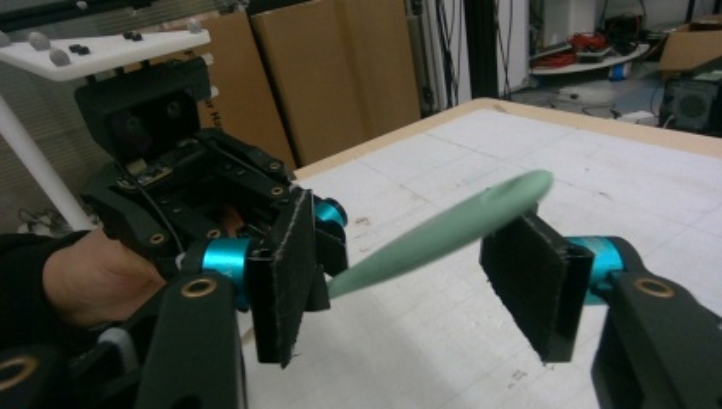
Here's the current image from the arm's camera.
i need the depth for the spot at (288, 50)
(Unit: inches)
67.7 inches
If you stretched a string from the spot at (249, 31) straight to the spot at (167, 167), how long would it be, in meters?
1.754 meters
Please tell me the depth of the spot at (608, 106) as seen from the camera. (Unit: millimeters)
2130 millimeters
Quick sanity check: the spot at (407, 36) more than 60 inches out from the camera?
yes
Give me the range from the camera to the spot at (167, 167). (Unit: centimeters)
17.7 centimeters
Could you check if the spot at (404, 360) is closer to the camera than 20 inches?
yes
